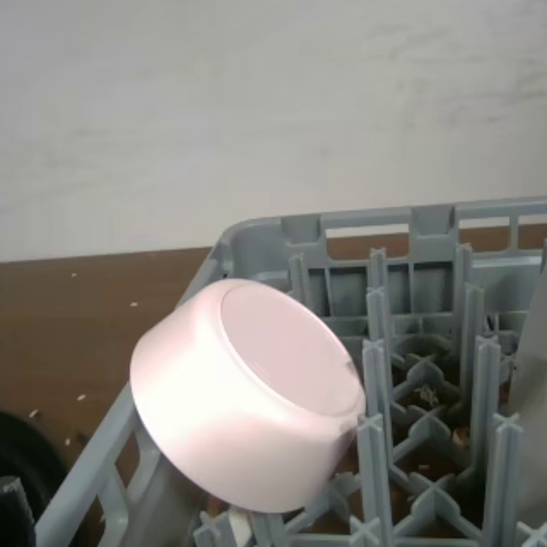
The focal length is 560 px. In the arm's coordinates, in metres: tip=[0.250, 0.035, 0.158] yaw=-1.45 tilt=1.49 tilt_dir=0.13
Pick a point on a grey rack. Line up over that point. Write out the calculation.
Grey rack: at (424, 308)
Spot straight below the gripper: below the image
Error right in the image ≈ 0.080 m
Error up in the image ≈ 0.315 m
Image right, in the arm's axes = (cos(yaw), sin(yaw)) = (cos(-1.45), sin(-1.45)) = (0.121, -0.993)
Image up, in the arm's axes = (-sin(yaw), cos(yaw)) = (0.993, 0.121)
Move = error right × image right + error up × image up = 0.080 × (0.121, -0.993) + 0.315 × (0.993, 0.121) = (0.322, -0.041) m
Target = tip + move = (0.250, 0.035) + (0.322, -0.041) = (0.572, -0.006) m
Length of the move = √(0.322² + (-0.041)²) = 0.325 m
Lined up before the move (within 0.02 m)? 0.325 ≥ 0.02, so no
